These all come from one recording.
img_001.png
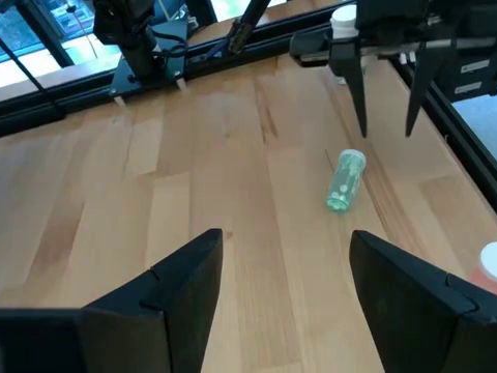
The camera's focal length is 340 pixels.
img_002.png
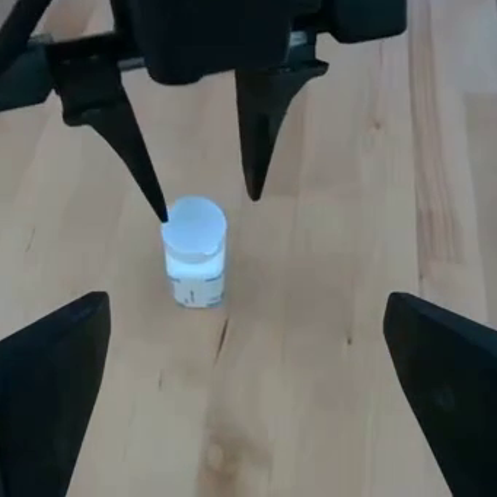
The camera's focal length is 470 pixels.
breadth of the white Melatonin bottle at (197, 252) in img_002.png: 37 millimetres.
